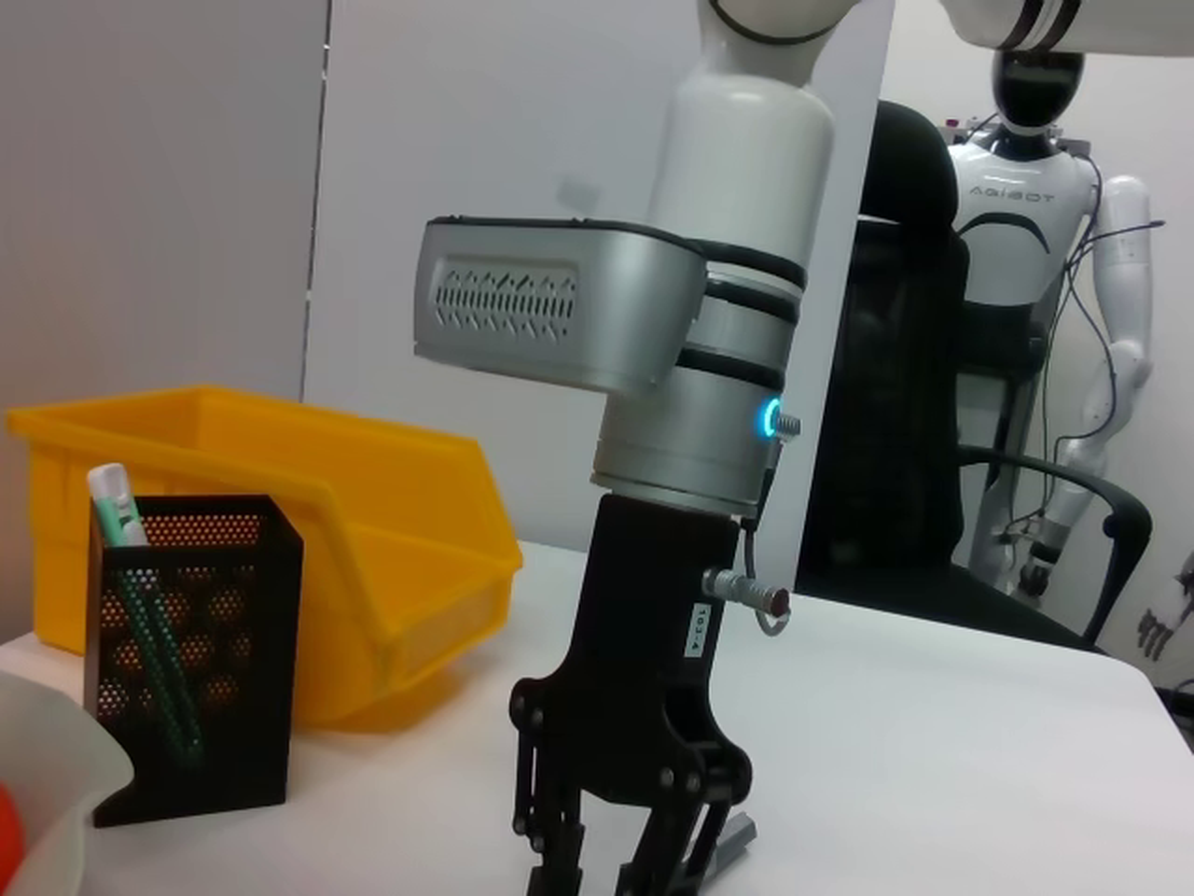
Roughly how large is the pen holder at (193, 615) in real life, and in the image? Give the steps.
True span ≈ 12.8 cm
Edges: (193, 497), (193, 814)
Span in pixels = 814 - 497 = 317 px
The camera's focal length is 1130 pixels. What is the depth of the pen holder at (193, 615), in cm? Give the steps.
Distance from the camera = focal length × true span / span in pixels = 1130 × 12.8 / 317 = 45.6 cm
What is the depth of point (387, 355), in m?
0.879
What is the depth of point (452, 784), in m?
0.489
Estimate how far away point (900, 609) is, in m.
1.743
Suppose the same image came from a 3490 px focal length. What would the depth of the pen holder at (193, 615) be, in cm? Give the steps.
Distance from the camera = focal length × true span / span in pixels = 3490 × 12.8 / 317 = 140.9 cm
